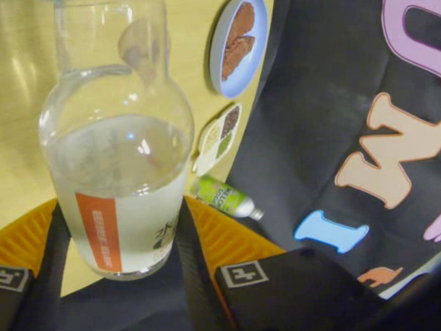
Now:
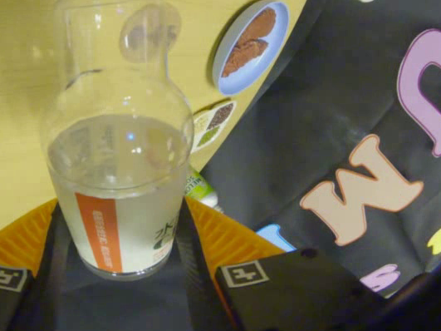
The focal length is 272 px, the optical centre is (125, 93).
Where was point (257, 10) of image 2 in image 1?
[235, 6]
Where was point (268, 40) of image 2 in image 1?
[253, 34]
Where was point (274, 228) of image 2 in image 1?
[318, 214]
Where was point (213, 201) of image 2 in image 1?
[248, 207]
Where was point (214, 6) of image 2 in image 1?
[194, 9]
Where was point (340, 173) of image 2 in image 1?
[364, 140]
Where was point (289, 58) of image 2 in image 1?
[276, 49]
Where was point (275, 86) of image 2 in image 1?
[271, 80]
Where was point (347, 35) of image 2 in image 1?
[323, 10]
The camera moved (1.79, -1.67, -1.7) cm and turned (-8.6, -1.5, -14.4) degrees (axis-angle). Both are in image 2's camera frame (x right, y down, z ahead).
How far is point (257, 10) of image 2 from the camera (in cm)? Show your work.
In image 1: (235, 6)
Lens distortion: too large to triangulate
Estimated depth ≈ 35.2 cm
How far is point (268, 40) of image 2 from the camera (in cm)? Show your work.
In image 1: (253, 34)
Lens distortion: too large to triangulate
Estimated depth ≈ 46.6 cm
